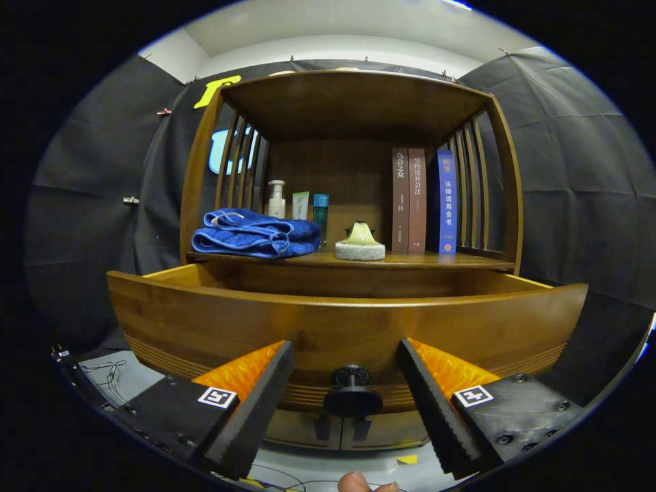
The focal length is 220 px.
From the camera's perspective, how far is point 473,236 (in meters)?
0.404

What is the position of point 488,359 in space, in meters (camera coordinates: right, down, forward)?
(0.130, 0.107, 0.125)

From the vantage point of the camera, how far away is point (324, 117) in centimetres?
47.1

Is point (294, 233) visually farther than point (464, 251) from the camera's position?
No

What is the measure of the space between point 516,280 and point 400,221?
0.280 metres

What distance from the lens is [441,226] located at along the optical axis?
43.1 centimetres

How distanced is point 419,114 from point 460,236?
1.139 ft

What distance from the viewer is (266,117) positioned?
0.456 metres

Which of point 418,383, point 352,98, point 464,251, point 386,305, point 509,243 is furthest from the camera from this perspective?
point 464,251

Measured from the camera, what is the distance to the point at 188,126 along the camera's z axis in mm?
955

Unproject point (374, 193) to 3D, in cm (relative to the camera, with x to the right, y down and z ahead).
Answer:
(13.1, -17.5, 61.4)

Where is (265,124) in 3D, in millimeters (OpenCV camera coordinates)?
(-173, -369, 492)

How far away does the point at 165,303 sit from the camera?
0.480 feet

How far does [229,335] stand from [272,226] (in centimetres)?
21.5

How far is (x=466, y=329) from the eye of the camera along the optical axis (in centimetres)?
12.7

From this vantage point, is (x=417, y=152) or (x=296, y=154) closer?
(x=417, y=152)

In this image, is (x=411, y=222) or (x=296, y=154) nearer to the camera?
(x=411, y=222)

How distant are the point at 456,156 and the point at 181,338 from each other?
0.664 metres

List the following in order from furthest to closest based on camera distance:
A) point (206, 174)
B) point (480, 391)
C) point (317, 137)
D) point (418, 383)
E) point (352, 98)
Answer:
point (206, 174) → point (317, 137) → point (352, 98) → point (418, 383) → point (480, 391)

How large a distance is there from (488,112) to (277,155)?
1.923ft

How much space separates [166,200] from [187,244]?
980 millimetres

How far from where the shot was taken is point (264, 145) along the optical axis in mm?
613

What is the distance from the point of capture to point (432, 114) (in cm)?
38.6
